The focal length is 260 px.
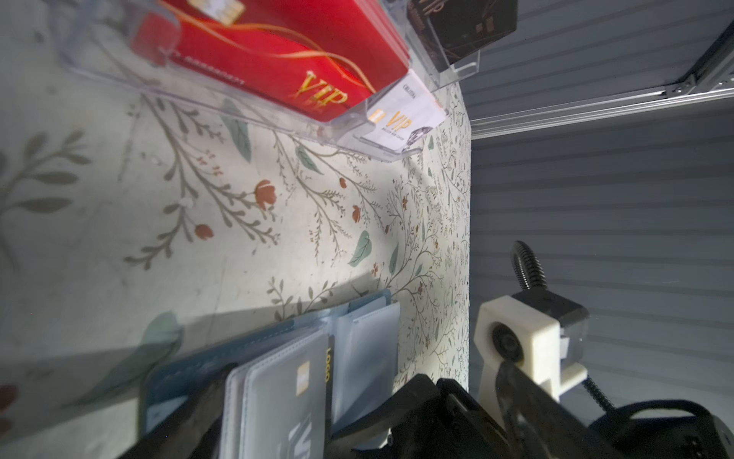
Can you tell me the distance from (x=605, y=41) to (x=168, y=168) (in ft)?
2.313

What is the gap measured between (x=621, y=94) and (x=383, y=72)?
30.77 inches

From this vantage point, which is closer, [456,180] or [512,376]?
[512,376]

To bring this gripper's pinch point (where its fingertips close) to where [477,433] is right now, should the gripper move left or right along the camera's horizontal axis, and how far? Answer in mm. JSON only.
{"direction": "right", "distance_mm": 64}

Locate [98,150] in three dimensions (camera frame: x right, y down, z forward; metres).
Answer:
(-0.071, -0.020, 0.068)

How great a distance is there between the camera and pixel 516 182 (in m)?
0.696

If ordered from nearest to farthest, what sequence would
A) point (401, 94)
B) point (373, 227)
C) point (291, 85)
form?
point (291, 85) → point (401, 94) → point (373, 227)

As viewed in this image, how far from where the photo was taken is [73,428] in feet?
0.211

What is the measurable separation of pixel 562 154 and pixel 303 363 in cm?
78.7

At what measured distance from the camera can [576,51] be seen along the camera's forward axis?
49.7cm

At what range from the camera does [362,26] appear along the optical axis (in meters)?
0.083

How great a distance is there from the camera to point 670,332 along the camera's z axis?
1.726ft

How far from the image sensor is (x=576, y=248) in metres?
0.615

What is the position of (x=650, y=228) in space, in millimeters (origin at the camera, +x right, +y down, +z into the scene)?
(616, -4, 560)

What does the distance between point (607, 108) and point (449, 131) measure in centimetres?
46.1

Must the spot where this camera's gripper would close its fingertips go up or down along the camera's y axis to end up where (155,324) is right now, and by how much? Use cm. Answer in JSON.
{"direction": "up", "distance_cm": 2.4}

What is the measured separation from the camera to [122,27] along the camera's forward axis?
2.84 inches

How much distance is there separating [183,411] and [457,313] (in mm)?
515

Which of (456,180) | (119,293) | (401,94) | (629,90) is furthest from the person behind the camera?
(629,90)

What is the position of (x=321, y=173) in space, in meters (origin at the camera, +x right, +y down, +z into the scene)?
(-0.026, -0.031, 0.149)

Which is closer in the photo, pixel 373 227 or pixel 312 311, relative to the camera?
pixel 312 311

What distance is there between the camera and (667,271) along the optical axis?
1.769ft

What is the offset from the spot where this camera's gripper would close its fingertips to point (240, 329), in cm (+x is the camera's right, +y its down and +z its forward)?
(-5.1, -1.4, 1.0)

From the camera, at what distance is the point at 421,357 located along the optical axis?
316mm

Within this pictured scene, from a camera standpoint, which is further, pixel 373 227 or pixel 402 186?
pixel 402 186

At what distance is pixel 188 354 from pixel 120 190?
0.172ft

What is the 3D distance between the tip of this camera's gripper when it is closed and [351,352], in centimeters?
5.9
